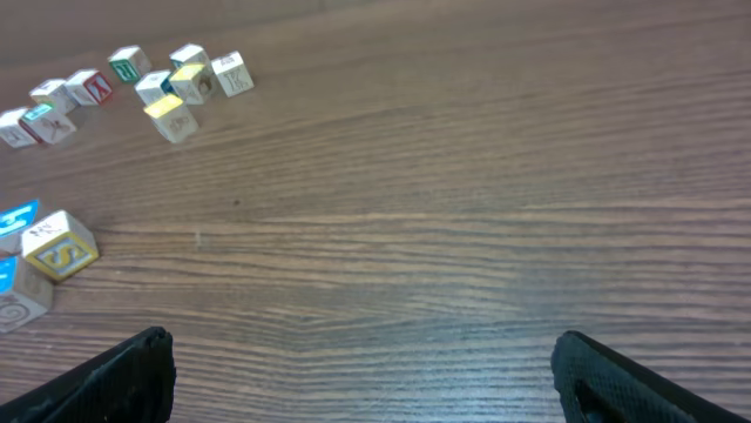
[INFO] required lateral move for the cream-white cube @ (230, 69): left
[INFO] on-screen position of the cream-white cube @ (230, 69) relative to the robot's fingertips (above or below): above
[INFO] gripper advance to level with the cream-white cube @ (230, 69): 0.33 meters
